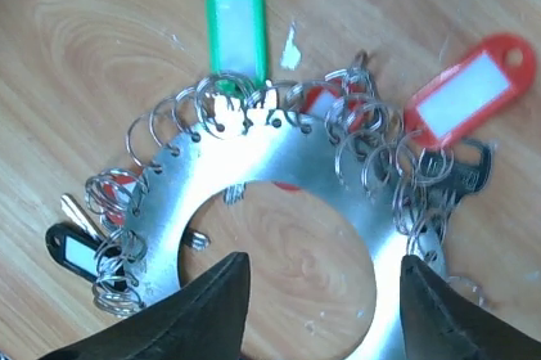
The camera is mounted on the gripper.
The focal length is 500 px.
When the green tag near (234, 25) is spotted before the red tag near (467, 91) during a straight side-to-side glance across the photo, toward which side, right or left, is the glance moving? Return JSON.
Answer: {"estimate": "right"}
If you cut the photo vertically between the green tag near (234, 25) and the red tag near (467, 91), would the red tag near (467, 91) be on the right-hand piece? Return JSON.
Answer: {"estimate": "yes"}
